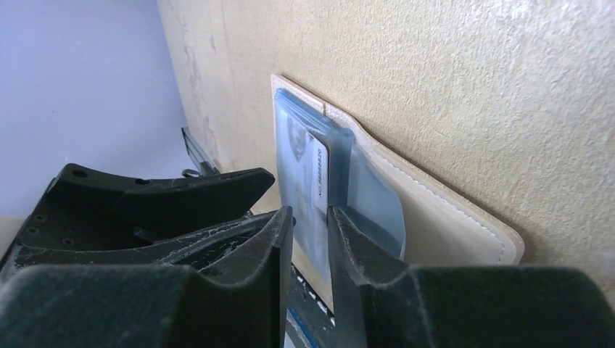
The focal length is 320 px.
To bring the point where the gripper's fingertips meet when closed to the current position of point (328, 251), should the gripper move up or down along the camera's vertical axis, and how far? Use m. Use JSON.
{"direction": "down", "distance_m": 0.023}

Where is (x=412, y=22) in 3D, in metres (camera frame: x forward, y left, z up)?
(0.098, -0.031, 0.049)

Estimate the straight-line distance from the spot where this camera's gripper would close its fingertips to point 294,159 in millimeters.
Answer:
32

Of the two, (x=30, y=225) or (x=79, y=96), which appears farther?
(x=79, y=96)

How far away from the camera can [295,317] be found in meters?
0.302

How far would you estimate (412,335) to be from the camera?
0.040 meters

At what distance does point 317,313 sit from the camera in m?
0.251

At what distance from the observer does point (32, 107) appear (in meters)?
0.550

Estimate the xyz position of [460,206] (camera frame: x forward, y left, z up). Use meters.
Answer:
(0.099, -0.047, -0.009)

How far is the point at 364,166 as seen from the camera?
132 mm

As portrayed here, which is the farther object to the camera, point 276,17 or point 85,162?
point 85,162

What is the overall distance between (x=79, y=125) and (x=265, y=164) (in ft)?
1.732

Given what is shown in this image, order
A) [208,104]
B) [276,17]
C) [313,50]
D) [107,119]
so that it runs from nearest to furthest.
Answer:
[313,50] → [276,17] → [208,104] → [107,119]

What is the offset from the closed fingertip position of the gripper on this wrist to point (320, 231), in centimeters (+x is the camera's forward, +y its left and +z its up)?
(1.5, -0.5, -1.2)

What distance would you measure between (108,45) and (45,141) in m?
0.212

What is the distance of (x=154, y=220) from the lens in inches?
7.76

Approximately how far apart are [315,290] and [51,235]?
0.564 feet

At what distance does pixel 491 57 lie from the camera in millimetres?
80

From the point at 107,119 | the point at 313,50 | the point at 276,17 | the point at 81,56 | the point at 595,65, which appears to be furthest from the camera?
the point at 107,119

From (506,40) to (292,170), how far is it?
0.118 m

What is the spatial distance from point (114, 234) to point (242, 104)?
5.68 inches

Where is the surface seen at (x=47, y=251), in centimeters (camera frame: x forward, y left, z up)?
(13.5, 11.5, -3.1)

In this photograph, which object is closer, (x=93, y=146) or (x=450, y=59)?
(x=450, y=59)

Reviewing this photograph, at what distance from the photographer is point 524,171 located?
8.0 centimetres

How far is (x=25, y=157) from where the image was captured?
1.866 feet

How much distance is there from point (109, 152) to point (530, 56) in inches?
28.80

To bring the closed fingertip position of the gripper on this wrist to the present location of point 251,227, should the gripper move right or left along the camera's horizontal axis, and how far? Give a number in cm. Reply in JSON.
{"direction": "left", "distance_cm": 3.0}
